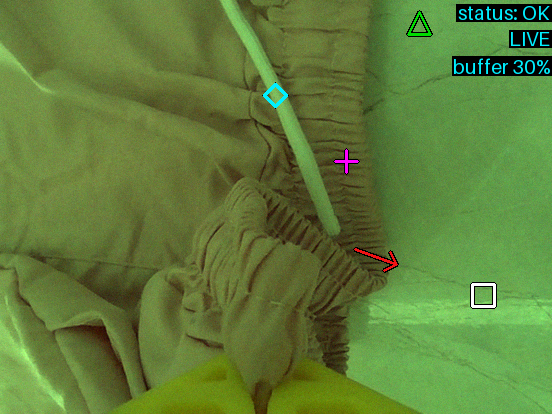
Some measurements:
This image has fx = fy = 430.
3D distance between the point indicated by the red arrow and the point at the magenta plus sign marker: 47 mm
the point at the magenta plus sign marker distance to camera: 169 mm
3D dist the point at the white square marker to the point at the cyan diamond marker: 111 mm
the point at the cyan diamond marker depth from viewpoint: 167 mm
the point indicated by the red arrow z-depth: 176 mm
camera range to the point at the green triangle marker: 151 mm
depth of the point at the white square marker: 167 mm
